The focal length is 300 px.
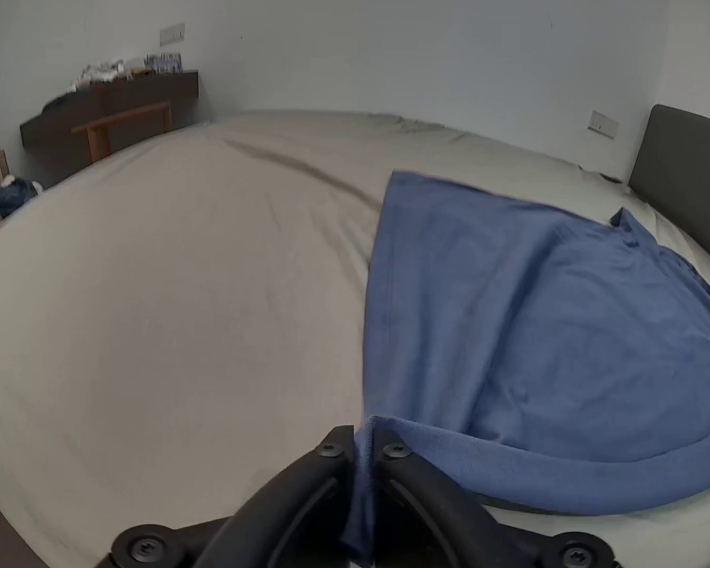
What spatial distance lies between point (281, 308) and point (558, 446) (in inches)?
8.16

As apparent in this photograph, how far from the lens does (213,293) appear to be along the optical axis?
0.223 metres

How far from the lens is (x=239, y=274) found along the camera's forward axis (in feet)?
0.806

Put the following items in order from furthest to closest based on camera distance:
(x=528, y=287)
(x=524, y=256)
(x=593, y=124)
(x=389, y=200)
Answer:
(x=593, y=124) → (x=389, y=200) → (x=524, y=256) → (x=528, y=287)

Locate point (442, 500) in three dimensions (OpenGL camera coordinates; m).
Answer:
(0.021, -0.052, -0.058)

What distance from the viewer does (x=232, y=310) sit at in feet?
0.690

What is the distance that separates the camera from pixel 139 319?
0.194 m

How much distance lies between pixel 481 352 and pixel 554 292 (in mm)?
128

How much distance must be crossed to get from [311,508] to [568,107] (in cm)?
161.4

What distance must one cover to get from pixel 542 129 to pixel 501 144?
0.279 m

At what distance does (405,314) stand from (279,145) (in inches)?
22.32

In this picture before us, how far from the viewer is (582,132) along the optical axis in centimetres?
104.0

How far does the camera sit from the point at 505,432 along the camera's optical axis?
0.141 meters

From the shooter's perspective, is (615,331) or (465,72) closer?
(615,331)

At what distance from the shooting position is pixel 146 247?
0.271 meters

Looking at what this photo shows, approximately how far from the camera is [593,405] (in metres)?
0.149

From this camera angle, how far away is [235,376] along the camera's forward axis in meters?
0.167

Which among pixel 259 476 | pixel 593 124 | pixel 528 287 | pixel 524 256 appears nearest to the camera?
pixel 259 476

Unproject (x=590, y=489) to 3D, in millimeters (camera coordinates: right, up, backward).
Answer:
(123, -107, -99)

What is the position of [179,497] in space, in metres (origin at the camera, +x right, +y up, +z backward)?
(-0.088, -0.103, -0.107)

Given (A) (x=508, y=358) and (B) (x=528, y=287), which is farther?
(B) (x=528, y=287)

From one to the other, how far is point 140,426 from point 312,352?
118mm

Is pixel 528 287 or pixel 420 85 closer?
pixel 528 287
